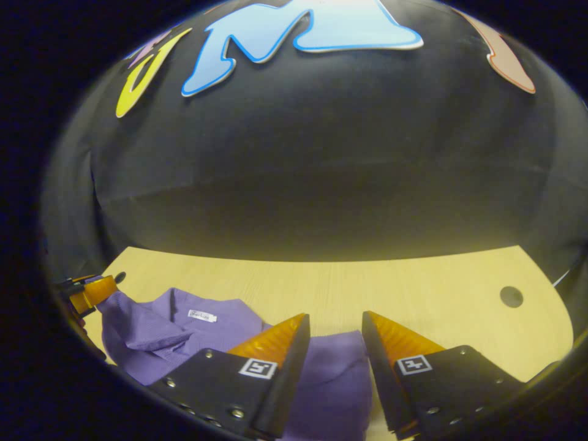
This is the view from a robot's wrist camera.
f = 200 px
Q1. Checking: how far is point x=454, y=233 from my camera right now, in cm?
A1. About 25.2 centimetres.

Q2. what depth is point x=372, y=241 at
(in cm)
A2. About 29.6 centimetres.

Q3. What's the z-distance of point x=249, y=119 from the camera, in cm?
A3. About 23.5 centimetres.

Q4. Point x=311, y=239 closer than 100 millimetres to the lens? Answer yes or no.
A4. No.

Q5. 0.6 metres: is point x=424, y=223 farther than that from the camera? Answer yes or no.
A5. No.

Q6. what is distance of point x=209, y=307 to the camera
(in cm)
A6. About 27.1 centimetres.

